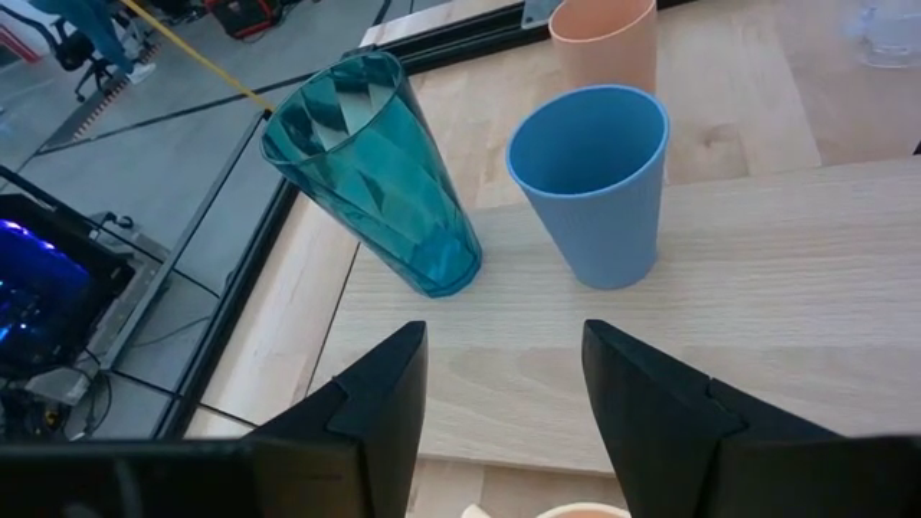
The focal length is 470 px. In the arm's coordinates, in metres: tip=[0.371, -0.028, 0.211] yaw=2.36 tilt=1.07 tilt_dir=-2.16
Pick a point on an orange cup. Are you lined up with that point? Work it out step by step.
Orange cup: at (596, 42)
Spot straight below the gripper: (600, 505)
Error right in the image ≈ 0.058 m
Error up in the image ≈ 0.270 m
Image right, in the arm's axes = (cos(yaw), sin(yaw)) = (cos(2.36), sin(2.36)) = (-0.710, 0.704)
Image up, in the arm's axes = (-sin(yaw), cos(yaw)) = (-0.704, -0.710)
Move = error right * image right + error up * image up = 0.058 * (-0.710, 0.704) + 0.270 * (-0.704, -0.710) = (-0.231, -0.151) m
Target = tip + move = (0.371, -0.028) + (-0.231, -0.151) = (0.140, -0.179) m
Length of the move = sqrt((-0.231)^2 + (-0.151)^2) = 0.276 m
Lined up (within 0.02 m)? 0.276 >= 0.02, so no
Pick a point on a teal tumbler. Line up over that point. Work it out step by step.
Teal tumbler: at (350, 146)
Spot straight below the gripper: (600, 505)
Error right in the image ≈ -0.075 m
Error up in the image ≈ 0.133 m
Image right, in the arm's axes = (cos(yaw), sin(yaw)) = (cos(2.36), sin(2.36)) = (-0.710, 0.704)
Image up, in the arm's axes = (-sin(yaw), cos(yaw)) = (-0.704, -0.710)
Move = error right * image right + error up * image up = -0.075 * (-0.710, 0.704) + 0.133 * (-0.704, -0.710) = (-0.040, -0.147) m
Target = tip + move = (0.371, -0.028) + (-0.040, -0.147) = (0.331, -0.175) m
Length of the move = sqrt((-0.040)^2 + (-0.147)^2) = 0.152 m
Already lined up (within 0.02 m)? 0.152 >= 0.02, so no
